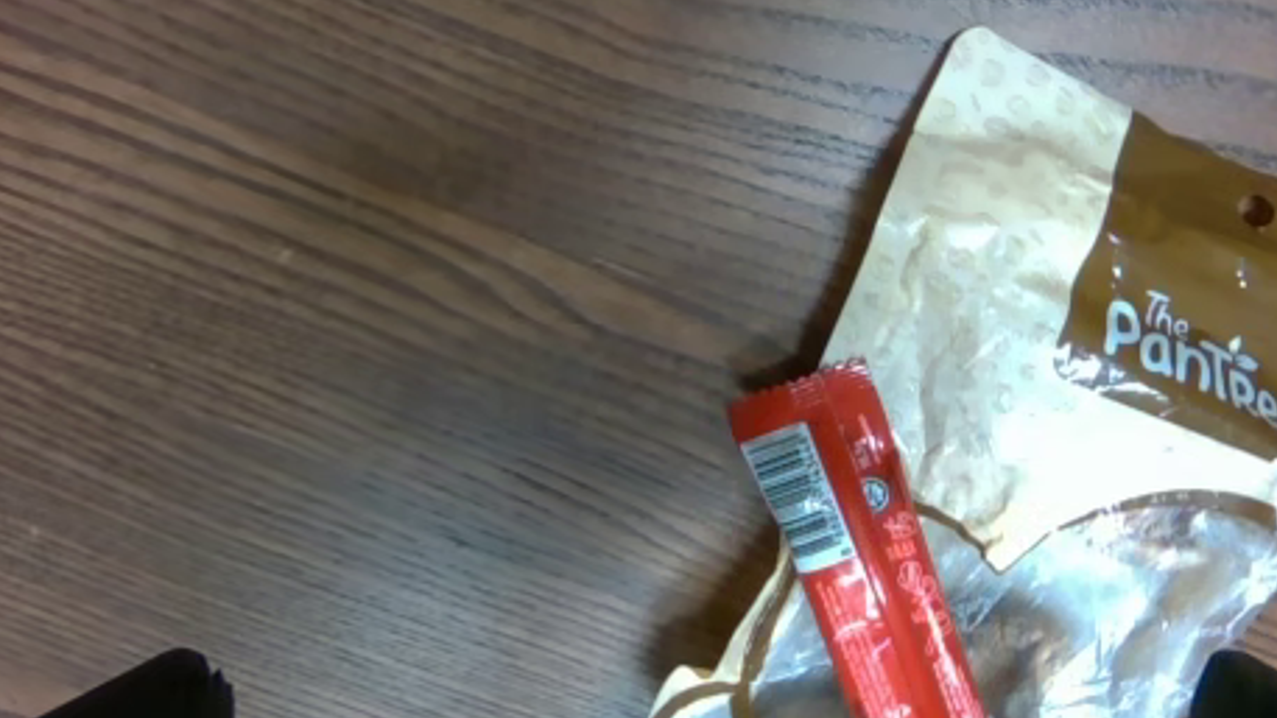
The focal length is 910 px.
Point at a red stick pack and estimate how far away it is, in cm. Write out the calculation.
Pixel: (814, 434)
Endpoints: (833, 663), (947, 617)
Size in the image = √((947 - 833)² + (663 - 617)²) = 123 px
True size ≈ 2.7 cm
Depth = focal length · true size / size in the image = 910 · 2.7 / 123 = 20.0 cm
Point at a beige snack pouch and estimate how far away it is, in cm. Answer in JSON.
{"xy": [1186, 364], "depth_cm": 19.2}
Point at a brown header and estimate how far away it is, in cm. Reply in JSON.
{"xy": [1225, 286], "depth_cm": 19.3}
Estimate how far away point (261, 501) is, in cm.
22.7
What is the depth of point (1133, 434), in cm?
19.4
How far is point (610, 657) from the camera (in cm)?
24.0
